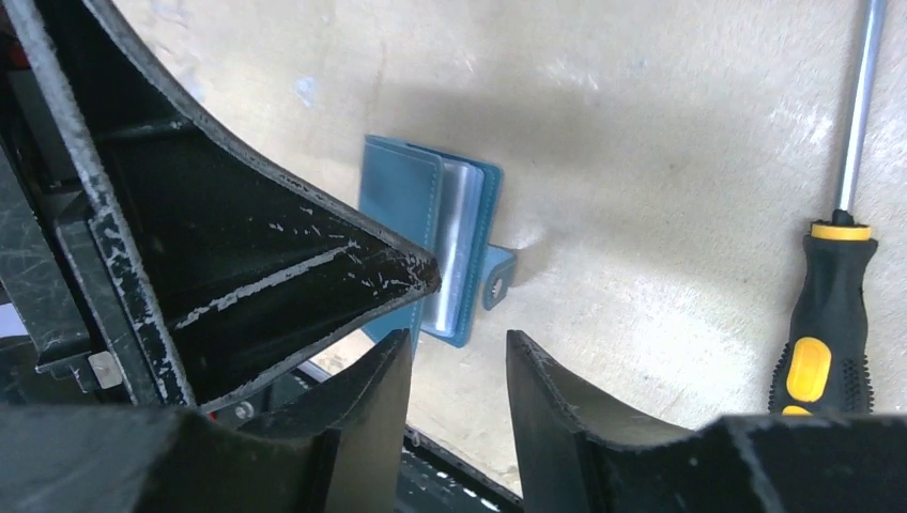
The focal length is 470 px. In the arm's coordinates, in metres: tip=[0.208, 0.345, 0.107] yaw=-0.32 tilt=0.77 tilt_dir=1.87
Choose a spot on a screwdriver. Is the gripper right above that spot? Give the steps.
Screwdriver: at (820, 379)
Going straight down, the gripper lands at: (553, 280)
Error right in the picture ≈ 0.107 m
Error up in the picture ≈ -0.018 m
Picture right, in the arm's axes = (cos(yaw), sin(yaw)) = (cos(-0.32), sin(-0.32)) = (0.949, -0.315)
Picture up, in the arm's axes = (-sin(yaw), cos(yaw)) = (0.315, 0.949)
Move = error right · picture right + error up · picture up = 0.107 · (0.949, -0.315) + (-0.018) · (0.315, 0.949) = (0.096, -0.051) m
Goal = tip + move = (0.208, 0.345) + (0.096, -0.051) = (0.304, 0.294) m
Length of the move = √(0.096² + (-0.051)²) = 0.109 m
Lined up (within 0.02 m)? 0.109 ≥ 0.02, so no
